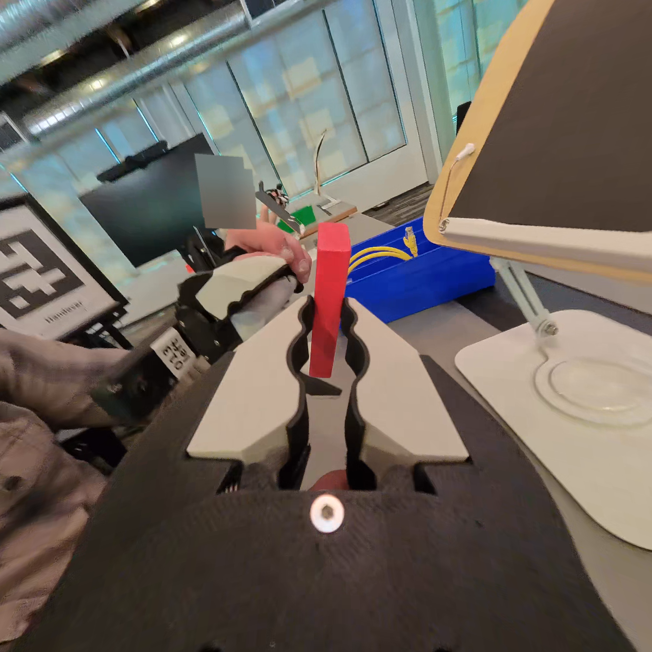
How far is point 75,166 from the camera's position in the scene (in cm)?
418.8

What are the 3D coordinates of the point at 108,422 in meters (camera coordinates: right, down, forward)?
(-0.302, 0.134, 0.380)

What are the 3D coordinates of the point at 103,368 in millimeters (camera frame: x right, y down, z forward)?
(-304, 58, 373)

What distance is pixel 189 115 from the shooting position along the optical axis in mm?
4114

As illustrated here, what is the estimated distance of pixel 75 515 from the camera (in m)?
0.311

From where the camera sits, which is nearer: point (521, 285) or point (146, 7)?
point (521, 285)

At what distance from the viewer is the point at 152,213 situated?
11.131 feet

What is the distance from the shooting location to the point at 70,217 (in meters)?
4.459

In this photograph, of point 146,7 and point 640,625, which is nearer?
point 640,625

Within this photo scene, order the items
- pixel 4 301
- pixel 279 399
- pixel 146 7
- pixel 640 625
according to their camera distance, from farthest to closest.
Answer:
pixel 146 7
pixel 4 301
pixel 640 625
pixel 279 399

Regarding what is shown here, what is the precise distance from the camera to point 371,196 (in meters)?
4.867

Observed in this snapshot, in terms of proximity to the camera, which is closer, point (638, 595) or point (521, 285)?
point (638, 595)

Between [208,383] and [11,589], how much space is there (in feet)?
1.219

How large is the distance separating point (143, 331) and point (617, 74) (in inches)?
205.71

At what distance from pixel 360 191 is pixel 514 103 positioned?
5.087 meters

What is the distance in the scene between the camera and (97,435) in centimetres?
57.2

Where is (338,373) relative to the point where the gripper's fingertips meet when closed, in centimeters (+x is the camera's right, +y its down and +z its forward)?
(1.9, 8.9, 27.8)

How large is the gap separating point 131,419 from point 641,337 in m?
0.468

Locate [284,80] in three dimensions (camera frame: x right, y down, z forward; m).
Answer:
(-0.618, -3.669, 4.097)

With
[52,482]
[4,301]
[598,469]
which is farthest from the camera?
[4,301]

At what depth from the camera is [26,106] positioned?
137.54 inches

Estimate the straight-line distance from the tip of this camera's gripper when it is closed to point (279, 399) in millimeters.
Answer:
84

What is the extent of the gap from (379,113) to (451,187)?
5346 mm

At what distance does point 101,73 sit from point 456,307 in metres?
4.987

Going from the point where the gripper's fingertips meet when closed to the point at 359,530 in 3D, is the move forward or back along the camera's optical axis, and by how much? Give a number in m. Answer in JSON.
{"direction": "back", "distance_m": 0.105}

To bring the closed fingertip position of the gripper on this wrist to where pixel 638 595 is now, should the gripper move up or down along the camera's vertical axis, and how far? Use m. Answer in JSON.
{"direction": "down", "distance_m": 0.168}

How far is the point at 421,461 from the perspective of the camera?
2.47 inches
